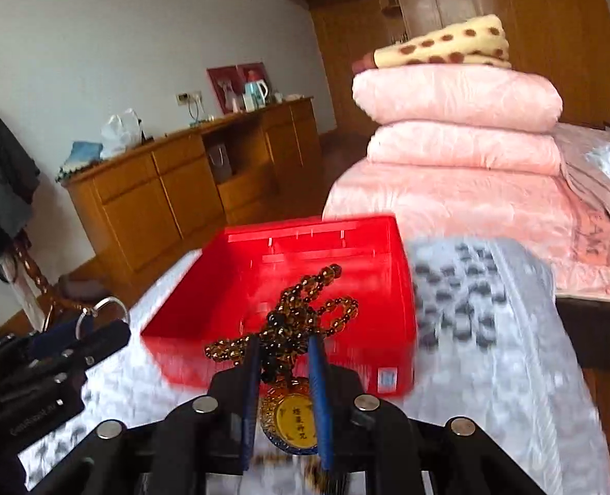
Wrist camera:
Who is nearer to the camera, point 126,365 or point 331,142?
point 126,365
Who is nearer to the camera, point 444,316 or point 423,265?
point 444,316
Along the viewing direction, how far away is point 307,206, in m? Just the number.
2.05
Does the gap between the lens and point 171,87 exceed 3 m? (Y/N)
N
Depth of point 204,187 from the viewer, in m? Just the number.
1.87
